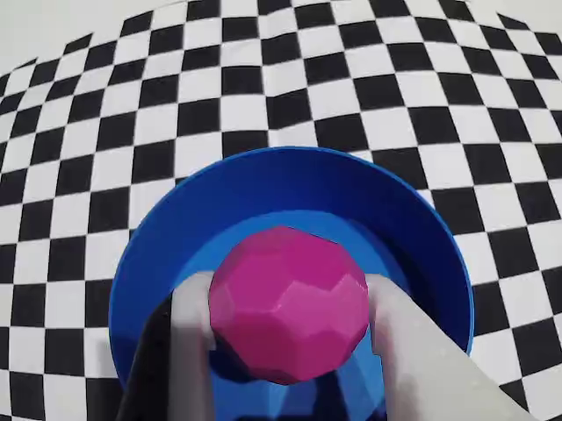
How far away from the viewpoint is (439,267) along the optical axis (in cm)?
14.2

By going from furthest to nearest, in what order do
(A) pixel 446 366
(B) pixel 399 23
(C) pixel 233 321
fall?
1. (B) pixel 399 23
2. (C) pixel 233 321
3. (A) pixel 446 366

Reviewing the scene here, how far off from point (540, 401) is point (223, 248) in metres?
0.132

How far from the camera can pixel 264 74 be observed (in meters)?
0.220

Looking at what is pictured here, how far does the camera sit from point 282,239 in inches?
4.51

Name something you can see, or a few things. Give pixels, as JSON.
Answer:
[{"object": "box floor", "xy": [263, 230]}]

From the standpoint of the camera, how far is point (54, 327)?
0.159 m

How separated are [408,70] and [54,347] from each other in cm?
19.7

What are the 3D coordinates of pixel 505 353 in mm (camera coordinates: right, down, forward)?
(69, 53, 156)

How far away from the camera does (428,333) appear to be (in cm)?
9.0

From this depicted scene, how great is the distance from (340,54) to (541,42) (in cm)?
12.4

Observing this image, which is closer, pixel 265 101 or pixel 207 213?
pixel 207 213

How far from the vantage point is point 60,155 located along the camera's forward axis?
19.7 cm

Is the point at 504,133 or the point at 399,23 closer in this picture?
the point at 504,133

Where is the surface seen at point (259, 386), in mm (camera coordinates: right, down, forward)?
(-19, 60, 151)

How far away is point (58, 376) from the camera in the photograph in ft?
0.488

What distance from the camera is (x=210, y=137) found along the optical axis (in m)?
0.199

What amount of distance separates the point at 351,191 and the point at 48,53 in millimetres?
211
